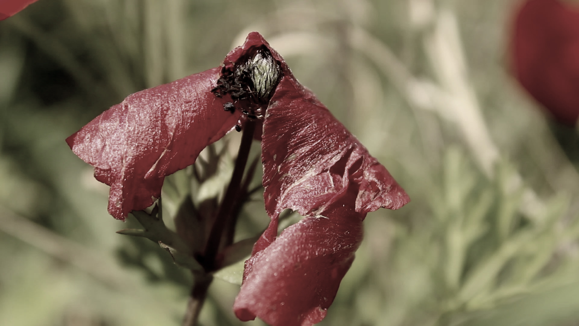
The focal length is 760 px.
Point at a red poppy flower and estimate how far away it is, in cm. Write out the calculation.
Location: (289, 173)
Opposite edges: (134, 94), (358, 243)
Span in the image = sqrt((358 - 134)**2 + (243 - 94)**2) = 269 px
Physical span ~ 3.9 cm
Depth = focal length * physical span / span in the image = 760 * 3.9 / 269 = 11.0 cm
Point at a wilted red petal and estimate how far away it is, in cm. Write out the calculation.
Location: (314, 192)
Opposite edges: (295, 325), (314, 95)
Span in the image = sqrt((314 - 295)**2 + (325 - 95)**2) = 231 px
Physical span ~ 3.3 cm
Depth = focal length * physical span / span in the image = 760 * 3.3 / 231 = 10.9 cm
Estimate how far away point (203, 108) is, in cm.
11.1
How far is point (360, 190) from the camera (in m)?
0.109
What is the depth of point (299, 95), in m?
0.109
